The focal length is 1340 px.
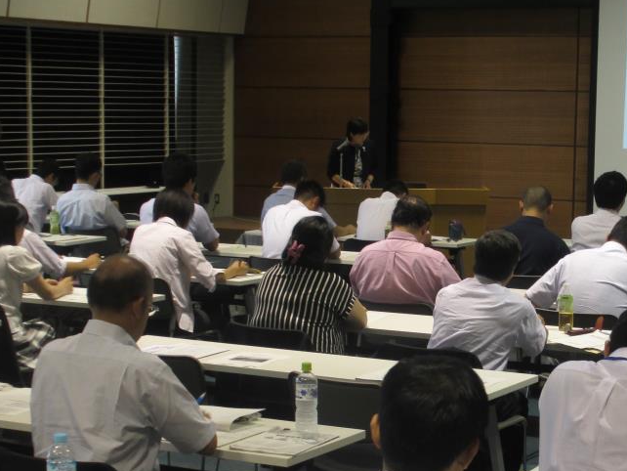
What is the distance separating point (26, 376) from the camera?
6.28 m

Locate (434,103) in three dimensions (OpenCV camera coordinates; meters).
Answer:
(1.16, -1.28, 12.95)

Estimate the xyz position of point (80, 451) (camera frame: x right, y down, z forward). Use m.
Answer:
(-0.64, 0.60, 3.74)

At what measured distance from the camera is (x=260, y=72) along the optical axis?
14131 mm

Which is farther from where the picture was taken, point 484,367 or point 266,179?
point 266,179

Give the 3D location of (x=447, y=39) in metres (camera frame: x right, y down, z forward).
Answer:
(1.28, -1.87, 12.82)

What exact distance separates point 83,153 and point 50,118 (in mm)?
1233

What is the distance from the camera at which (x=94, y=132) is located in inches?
519

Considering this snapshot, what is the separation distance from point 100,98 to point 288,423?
9.24m

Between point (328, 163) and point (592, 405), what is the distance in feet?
30.8

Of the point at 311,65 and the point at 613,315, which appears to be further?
the point at 311,65

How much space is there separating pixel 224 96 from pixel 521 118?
3.41 metres

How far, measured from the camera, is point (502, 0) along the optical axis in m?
12.2

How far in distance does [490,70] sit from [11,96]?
4337 mm

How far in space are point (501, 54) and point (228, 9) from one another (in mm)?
2969

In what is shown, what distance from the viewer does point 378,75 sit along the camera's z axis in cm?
1300

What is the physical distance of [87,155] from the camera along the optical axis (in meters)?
10.3

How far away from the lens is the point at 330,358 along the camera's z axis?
216 inches

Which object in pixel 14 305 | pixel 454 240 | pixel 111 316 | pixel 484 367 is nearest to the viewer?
pixel 111 316

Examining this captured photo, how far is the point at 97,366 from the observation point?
379 cm

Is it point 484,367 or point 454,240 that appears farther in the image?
point 454,240

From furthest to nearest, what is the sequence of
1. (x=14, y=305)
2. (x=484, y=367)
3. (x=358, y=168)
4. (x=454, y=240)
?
(x=358, y=168), (x=454, y=240), (x=14, y=305), (x=484, y=367)

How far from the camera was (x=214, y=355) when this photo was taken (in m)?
5.49
